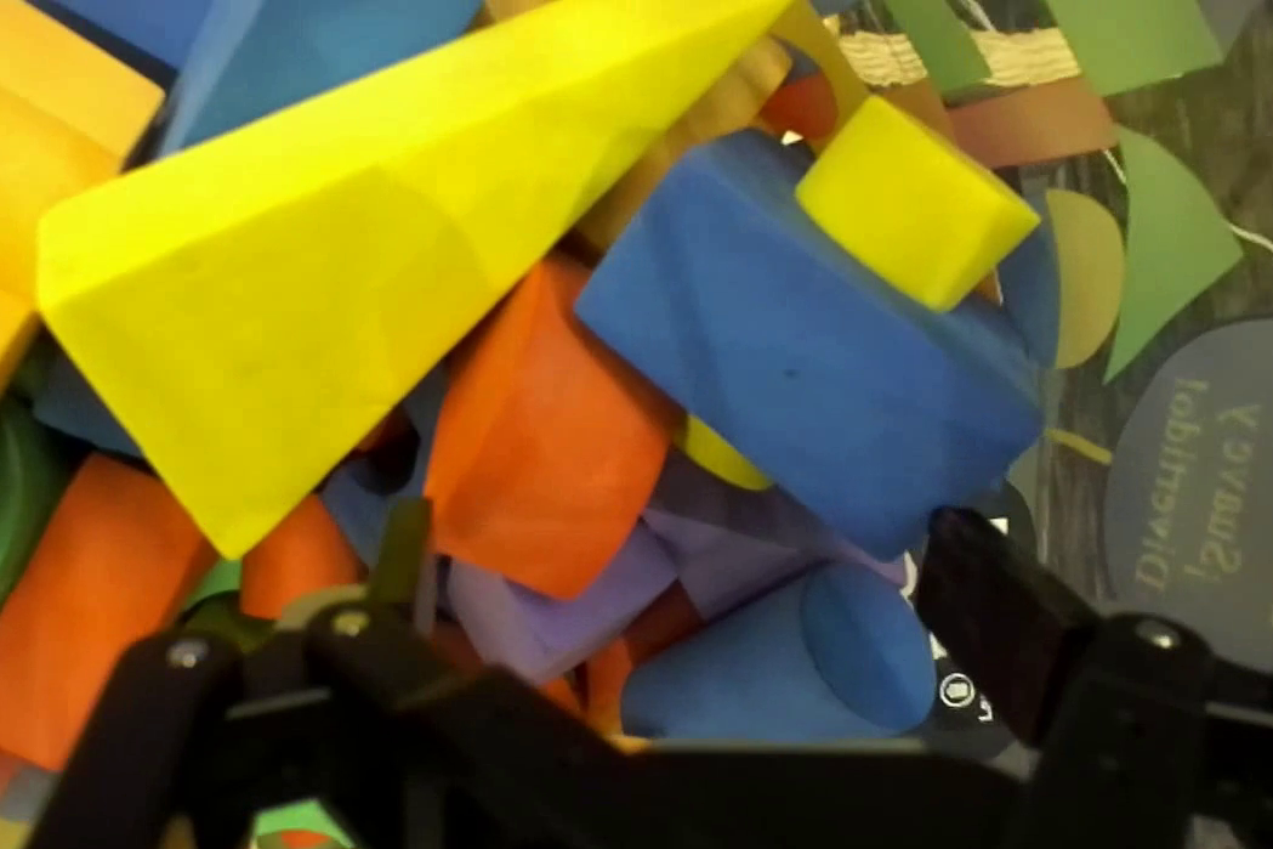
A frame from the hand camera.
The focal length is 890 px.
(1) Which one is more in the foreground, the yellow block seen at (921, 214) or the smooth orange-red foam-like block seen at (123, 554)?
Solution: the yellow block
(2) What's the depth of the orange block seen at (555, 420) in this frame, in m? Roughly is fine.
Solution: approx. 0.17 m
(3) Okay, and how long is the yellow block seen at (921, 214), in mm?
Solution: approx. 36 mm
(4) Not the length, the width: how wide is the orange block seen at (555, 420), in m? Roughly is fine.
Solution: approx. 0.05 m
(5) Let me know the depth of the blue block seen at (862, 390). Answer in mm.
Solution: approx. 154 mm
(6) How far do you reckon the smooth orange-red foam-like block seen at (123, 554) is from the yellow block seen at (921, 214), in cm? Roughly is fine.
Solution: approx. 19 cm
